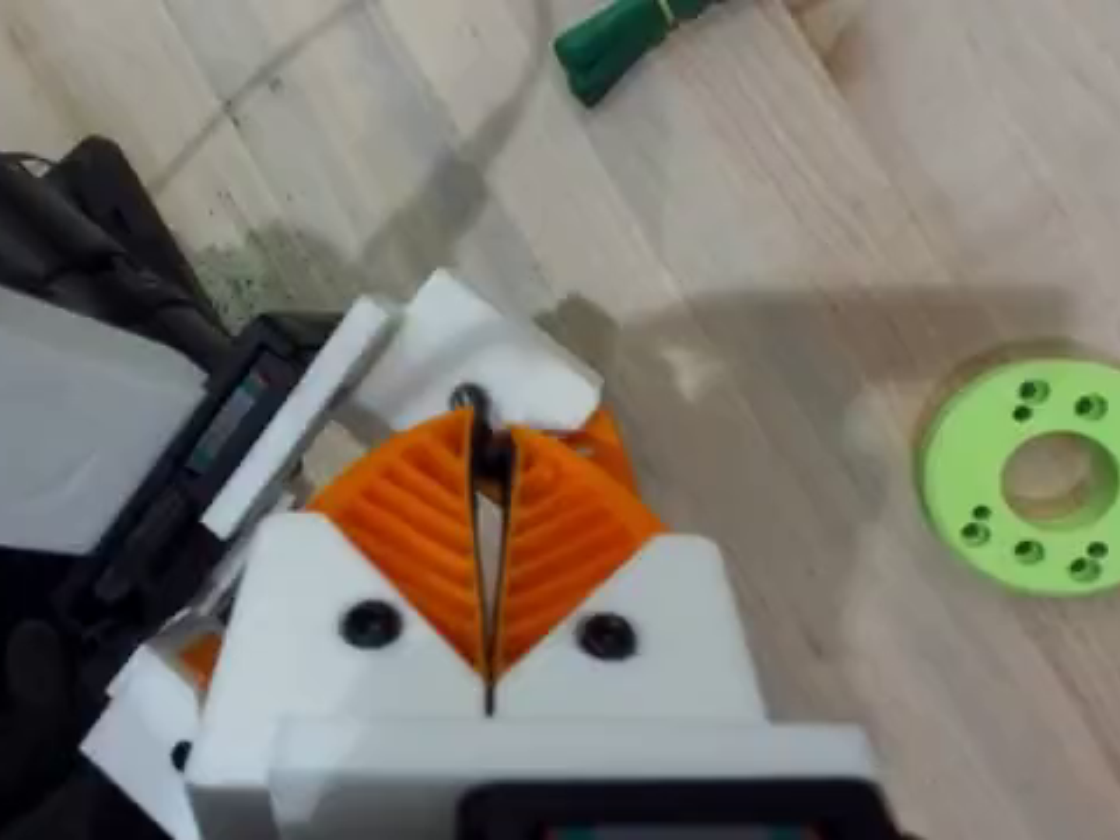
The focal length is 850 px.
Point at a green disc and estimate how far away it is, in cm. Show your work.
Position in the image: (1086, 547)
Endpoints: (1058, 360), (1058, 593)
Size in pixels = 593 - 360 = 233 px
Actual size: about 8.7 cm
Distance from the camera = focal length * actual size / size in pixels = 850 * 8.7 / 233 = 31.7 cm
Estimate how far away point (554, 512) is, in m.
0.171
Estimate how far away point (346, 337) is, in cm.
20.2
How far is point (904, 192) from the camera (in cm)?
33.5
